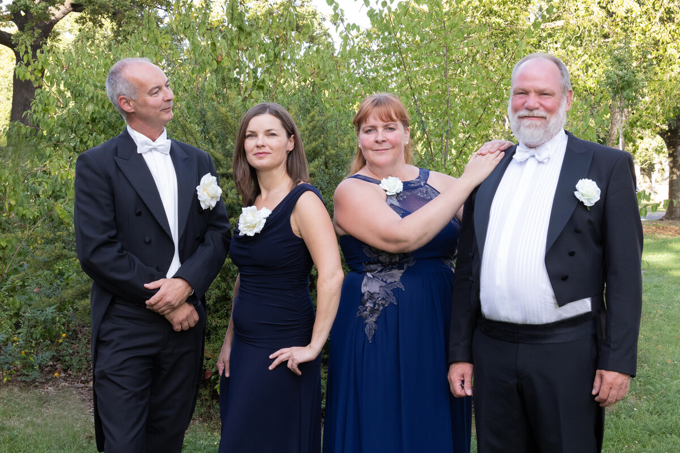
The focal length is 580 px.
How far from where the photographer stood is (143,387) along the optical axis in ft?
9.59

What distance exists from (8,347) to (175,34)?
12.4ft

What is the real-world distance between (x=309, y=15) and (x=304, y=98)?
9.89 ft

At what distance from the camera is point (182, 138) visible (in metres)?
4.76

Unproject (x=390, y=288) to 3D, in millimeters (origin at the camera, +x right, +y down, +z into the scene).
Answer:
(269, 330, 3064)

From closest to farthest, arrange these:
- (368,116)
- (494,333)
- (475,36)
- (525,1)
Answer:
(494,333), (368,116), (475,36), (525,1)

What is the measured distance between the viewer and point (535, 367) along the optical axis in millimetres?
2373

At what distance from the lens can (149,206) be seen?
2.95m

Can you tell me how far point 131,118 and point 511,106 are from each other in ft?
6.51

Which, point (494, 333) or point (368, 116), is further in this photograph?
point (368, 116)

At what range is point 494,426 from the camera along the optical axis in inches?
99.9

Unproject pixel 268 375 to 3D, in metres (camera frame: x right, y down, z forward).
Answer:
(-0.35, 0.74, 2.85)

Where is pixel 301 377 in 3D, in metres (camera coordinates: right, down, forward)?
(-0.20, 0.76, 2.91)

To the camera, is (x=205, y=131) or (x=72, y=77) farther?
(x=72, y=77)

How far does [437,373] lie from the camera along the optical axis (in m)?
2.99

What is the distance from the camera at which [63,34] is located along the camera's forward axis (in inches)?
1265

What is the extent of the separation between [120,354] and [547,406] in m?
2.01

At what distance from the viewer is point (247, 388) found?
2.86 m

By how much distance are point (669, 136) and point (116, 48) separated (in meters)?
19.5

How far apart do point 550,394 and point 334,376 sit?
1.22m

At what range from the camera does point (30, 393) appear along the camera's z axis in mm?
5469

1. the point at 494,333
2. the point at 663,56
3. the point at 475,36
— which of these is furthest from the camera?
the point at 663,56
